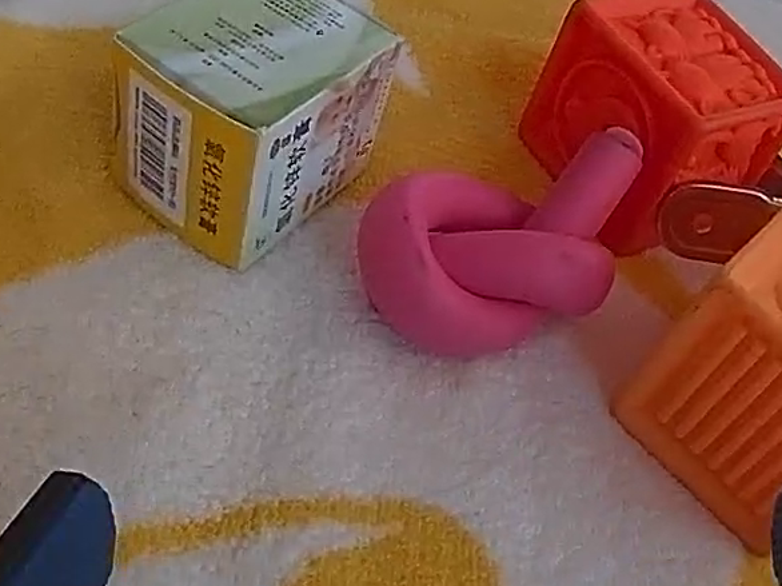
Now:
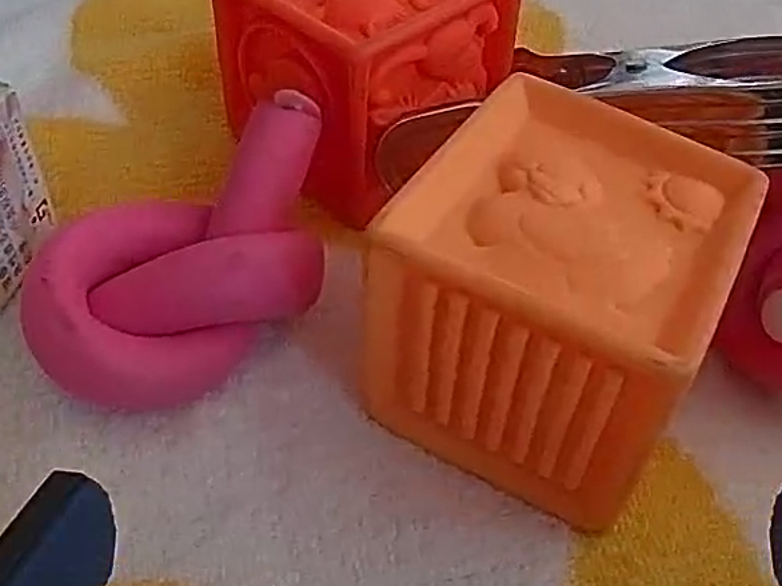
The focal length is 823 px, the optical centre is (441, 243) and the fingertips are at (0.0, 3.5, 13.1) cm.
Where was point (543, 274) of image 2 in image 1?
out of view
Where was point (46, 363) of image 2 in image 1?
[374, 287]
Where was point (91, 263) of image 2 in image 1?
[433, 214]
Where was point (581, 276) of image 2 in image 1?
out of view
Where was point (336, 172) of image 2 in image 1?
[633, 208]
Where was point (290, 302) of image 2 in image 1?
[586, 303]
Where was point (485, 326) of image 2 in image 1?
[768, 372]
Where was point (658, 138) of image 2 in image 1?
out of view
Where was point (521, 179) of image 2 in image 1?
out of view
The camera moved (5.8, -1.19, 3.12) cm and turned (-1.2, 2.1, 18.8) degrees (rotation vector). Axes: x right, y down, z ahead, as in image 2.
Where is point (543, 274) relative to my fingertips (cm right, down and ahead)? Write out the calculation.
Same point in image 1: out of view, so can't triangulate
Depth by eye ≈ 12.2 cm
Right of the camera = (x − centre x) × depth ÷ focal length = (543 − 441) × 12.2 ÷ 823 = 1.5 cm
Down from the camera = (y − centre y) × depth ÷ focal length = (274 − 243) × 12.2 ÷ 823 = 0.5 cm
Offset = (right, down, depth) − fingertips = (1.5, 0.5, 12.2) − (0.0, 3.5, 13.1) = (1.5, -3.0, -0.9) cm
Would the fingertips close on that exact spot? no
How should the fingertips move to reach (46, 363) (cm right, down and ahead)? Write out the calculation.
Same point in image 1: (374, 287)
Lens distortion: too large to triangulate
Depth by eye ≈ 14.0 cm
Right of the camera ≈ -7.4 cm
Down from the camera ≈ 2.2 cm
Offset = (right, down, depth) − fingertips = (-7.4, 2.2, 14.0) − (0.0, 3.5, 13.1) = (-7.4, -1.3, 0.9) cm
Would the fingertips close on that exact spot? no
